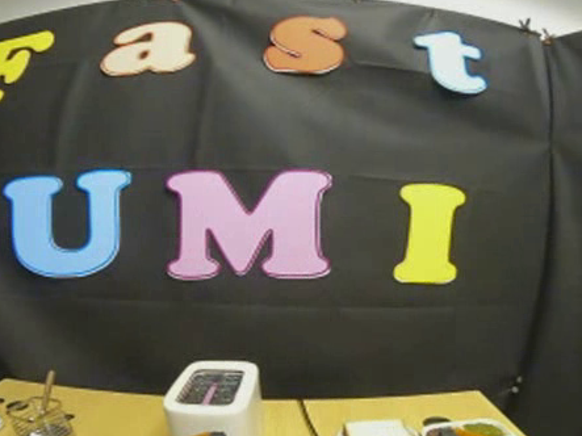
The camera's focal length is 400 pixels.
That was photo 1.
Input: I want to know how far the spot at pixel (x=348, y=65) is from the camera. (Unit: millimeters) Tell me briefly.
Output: 951 millimetres, roughly.
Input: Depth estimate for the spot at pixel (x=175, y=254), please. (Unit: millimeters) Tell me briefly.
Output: Close to 935 millimetres.
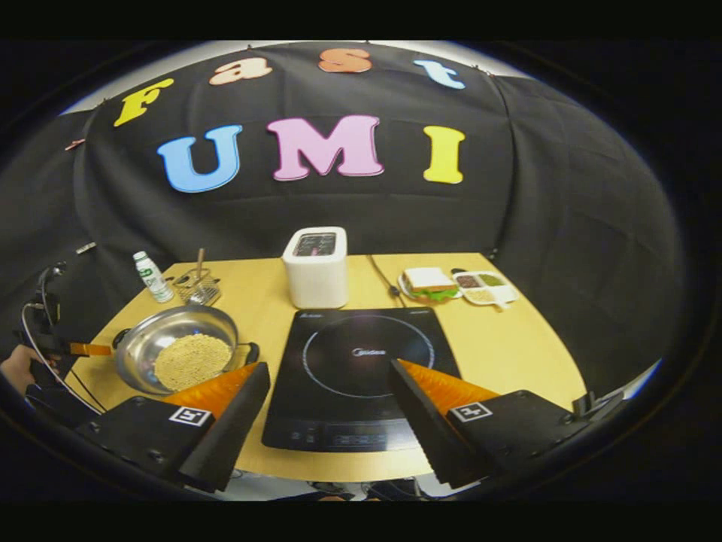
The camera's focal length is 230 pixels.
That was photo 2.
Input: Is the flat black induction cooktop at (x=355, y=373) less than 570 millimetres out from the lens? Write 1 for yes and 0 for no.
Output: 1
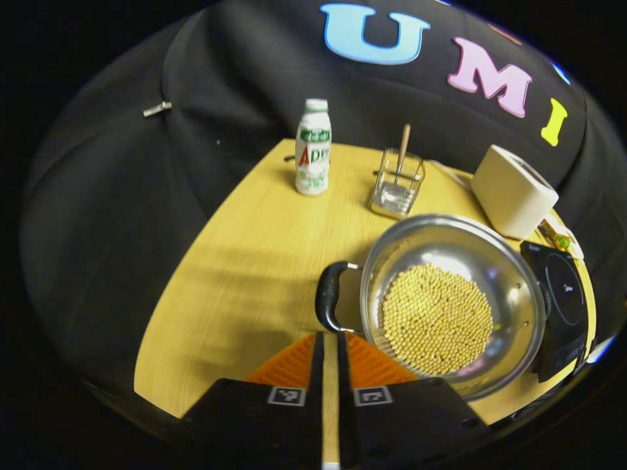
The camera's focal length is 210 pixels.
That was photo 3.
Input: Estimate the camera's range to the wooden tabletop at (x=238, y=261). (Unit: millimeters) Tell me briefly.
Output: Depth: 278 millimetres.
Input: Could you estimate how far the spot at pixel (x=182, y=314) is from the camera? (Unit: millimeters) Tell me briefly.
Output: Somewhere near 211 millimetres.
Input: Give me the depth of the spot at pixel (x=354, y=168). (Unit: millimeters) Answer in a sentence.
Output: It's roughly 477 millimetres from the lens.
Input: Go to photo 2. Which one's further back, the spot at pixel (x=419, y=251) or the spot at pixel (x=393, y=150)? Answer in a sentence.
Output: That would be the spot at pixel (x=419, y=251).
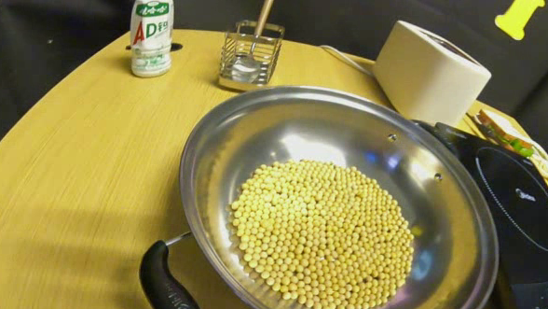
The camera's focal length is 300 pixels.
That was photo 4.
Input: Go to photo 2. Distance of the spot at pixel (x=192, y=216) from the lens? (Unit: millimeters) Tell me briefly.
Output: About 736 millimetres.
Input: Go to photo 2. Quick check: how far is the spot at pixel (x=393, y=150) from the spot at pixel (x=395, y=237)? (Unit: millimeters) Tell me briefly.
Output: roughly 388 millimetres
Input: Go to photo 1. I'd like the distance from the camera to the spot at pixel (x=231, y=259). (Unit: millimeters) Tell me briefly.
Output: Looks like 907 millimetres.
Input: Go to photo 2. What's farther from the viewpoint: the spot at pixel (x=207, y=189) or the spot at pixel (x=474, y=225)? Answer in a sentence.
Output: The spot at pixel (x=474, y=225) is further away.
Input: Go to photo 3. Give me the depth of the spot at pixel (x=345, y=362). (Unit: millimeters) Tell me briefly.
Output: Looks like 95 millimetres.
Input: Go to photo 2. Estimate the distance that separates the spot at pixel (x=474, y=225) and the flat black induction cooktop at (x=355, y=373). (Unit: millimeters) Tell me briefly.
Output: Somewhere around 881 millimetres.
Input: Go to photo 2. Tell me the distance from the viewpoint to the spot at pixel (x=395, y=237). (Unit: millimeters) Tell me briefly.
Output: 886 millimetres from the camera.
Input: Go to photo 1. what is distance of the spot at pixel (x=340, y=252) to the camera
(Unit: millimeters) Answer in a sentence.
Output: It's 909 millimetres away.
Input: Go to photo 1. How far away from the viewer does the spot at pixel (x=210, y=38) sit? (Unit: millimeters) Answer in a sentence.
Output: The spot at pixel (x=210, y=38) sits about 956 millimetres away.
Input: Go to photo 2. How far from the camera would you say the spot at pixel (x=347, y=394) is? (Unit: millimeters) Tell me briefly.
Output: Close to 276 millimetres.
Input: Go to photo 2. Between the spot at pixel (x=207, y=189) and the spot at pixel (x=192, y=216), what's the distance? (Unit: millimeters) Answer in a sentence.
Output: That's roughly 159 millimetres.
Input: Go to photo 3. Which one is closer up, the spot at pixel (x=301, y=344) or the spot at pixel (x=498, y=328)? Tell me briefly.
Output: The spot at pixel (x=301, y=344), I think.
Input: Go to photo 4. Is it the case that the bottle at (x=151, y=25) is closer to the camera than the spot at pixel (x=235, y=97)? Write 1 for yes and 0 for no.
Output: 0
